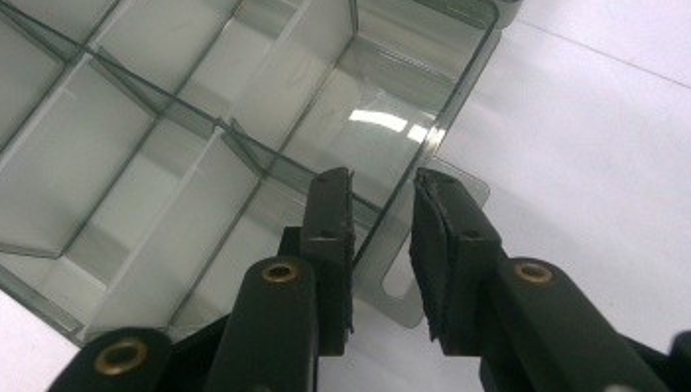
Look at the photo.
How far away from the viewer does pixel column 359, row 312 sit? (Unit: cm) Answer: around 13.7 centimeters
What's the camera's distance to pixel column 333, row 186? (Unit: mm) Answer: around 92 millimeters
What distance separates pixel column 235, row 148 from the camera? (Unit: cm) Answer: around 12.1 centimeters
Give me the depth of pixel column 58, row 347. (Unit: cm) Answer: around 14.4 centimeters
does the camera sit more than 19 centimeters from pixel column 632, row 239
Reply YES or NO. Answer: NO
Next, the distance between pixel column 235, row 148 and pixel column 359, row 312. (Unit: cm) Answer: around 6.4 centimeters
